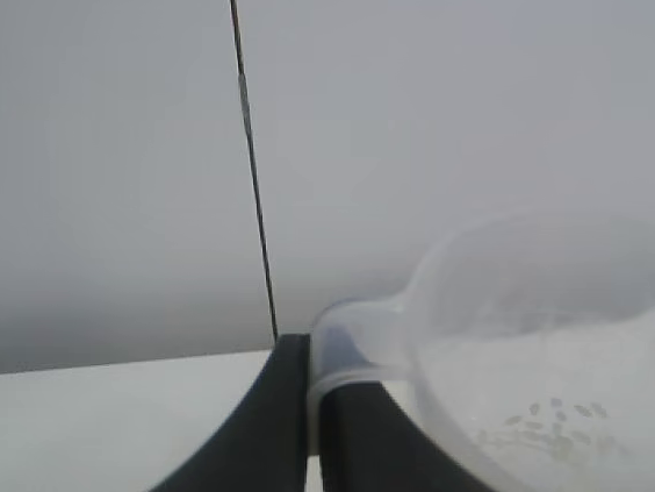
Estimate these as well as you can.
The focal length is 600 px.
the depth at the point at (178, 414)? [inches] 16.2 inches.
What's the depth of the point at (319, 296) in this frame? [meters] 0.531 meters.
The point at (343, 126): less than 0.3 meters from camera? No.
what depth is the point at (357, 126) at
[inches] 17.9 inches.
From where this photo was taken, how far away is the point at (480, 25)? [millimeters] 424 millimeters.
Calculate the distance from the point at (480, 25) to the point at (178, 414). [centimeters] 34.2 centimeters.
